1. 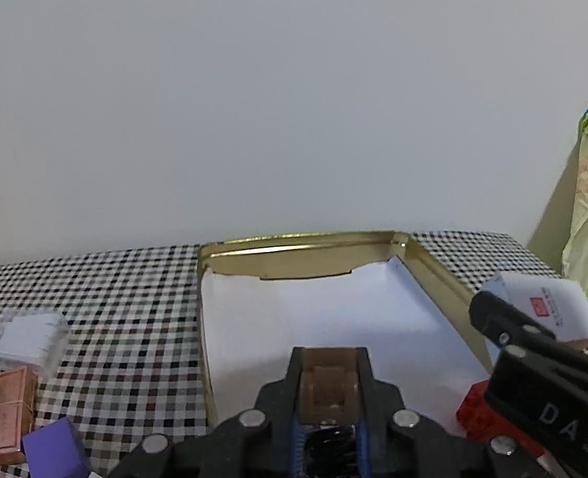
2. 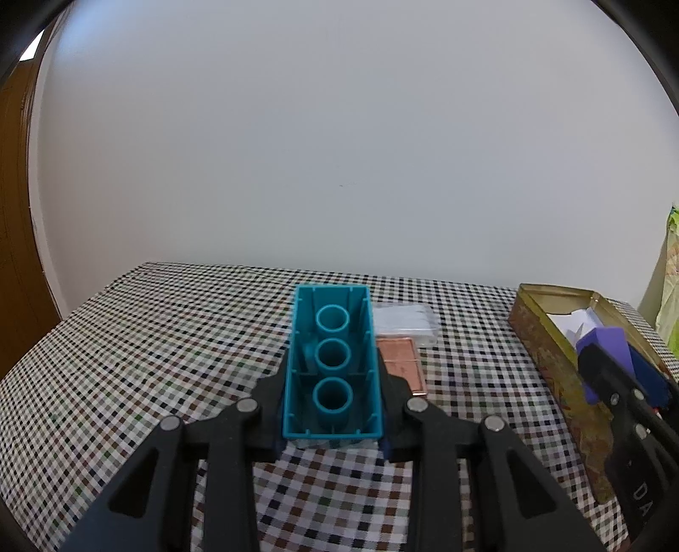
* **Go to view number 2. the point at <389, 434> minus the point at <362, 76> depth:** -0.208 m
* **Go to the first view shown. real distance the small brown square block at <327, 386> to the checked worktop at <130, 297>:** 0.236 m
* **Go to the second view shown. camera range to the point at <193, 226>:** 0.441 m
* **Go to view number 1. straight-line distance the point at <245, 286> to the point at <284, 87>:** 0.200 m
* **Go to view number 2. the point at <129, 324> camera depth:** 0.272 m
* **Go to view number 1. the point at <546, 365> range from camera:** 0.070 m
